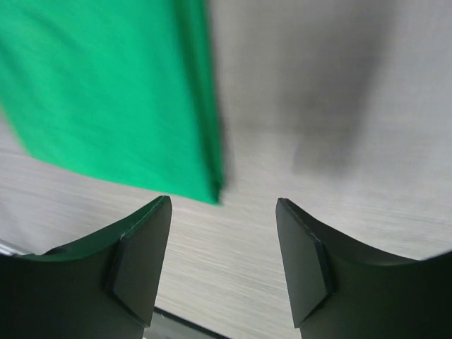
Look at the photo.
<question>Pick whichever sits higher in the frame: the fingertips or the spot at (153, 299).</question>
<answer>The fingertips.</answer>
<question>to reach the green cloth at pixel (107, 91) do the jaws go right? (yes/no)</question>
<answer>No.</answer>
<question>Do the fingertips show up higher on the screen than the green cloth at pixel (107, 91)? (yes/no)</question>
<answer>No.</answer>
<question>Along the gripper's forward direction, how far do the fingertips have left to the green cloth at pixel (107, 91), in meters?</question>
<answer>0.071 meters.</answer>
